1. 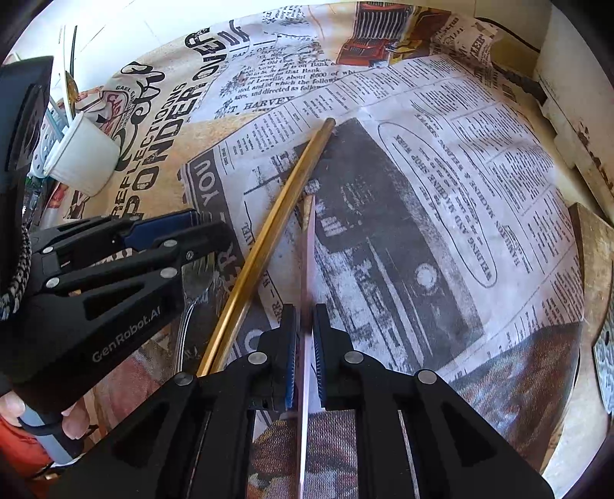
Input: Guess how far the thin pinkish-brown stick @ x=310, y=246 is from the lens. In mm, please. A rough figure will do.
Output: 135 mm
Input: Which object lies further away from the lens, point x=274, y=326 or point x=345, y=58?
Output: point x=345, y=58
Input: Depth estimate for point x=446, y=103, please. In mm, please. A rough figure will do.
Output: 144 mm
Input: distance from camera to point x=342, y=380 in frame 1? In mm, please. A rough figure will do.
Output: 71 mm
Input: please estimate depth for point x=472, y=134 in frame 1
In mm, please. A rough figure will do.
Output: 132 mm
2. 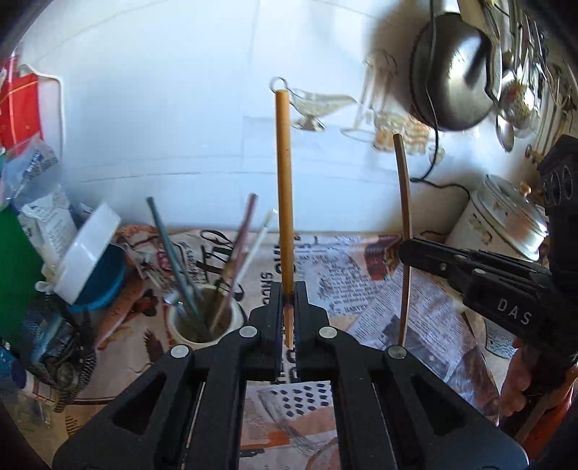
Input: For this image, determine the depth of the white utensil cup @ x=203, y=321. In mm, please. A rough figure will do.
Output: 267 mm
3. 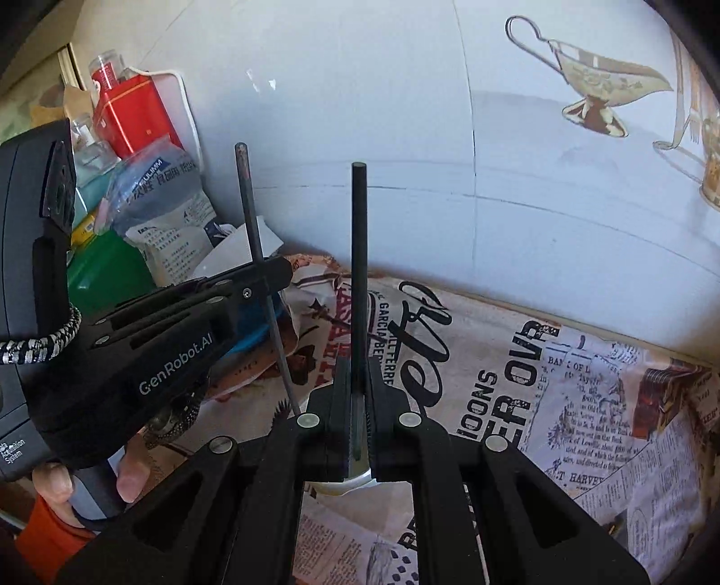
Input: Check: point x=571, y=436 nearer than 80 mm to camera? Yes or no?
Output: no
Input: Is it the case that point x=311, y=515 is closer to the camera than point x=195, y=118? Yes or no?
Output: yes
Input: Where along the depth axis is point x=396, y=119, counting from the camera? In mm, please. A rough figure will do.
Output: 196 mm
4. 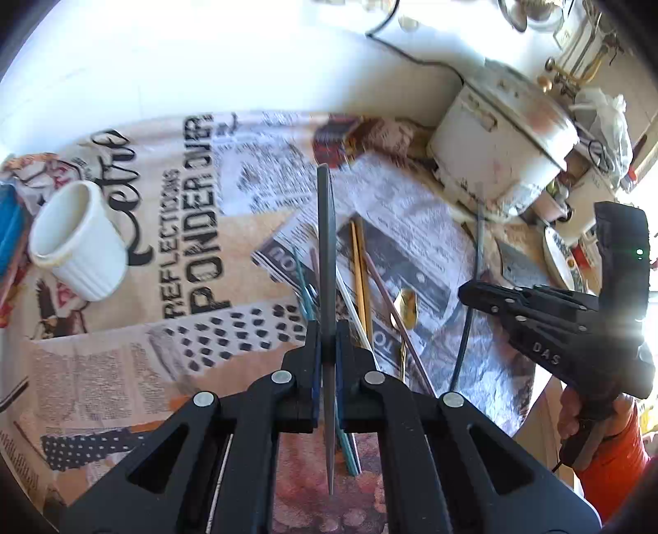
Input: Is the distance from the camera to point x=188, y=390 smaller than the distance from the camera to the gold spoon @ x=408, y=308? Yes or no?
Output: yes
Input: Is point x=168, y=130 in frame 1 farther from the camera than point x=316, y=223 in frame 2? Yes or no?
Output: no
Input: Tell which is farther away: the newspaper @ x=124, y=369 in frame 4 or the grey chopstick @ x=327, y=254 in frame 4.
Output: the newspaper
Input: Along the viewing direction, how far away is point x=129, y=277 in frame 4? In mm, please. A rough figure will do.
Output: 204 mm
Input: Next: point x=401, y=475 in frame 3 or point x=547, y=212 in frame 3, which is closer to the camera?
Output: point x=401, y=475 in frame 3
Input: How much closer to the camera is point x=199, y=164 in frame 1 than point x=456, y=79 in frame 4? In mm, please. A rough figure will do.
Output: 185 mm
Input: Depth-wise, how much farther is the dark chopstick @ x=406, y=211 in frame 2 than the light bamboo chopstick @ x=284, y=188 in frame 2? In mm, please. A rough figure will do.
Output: 51 mm
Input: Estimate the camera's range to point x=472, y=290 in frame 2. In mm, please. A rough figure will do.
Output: 76 mm
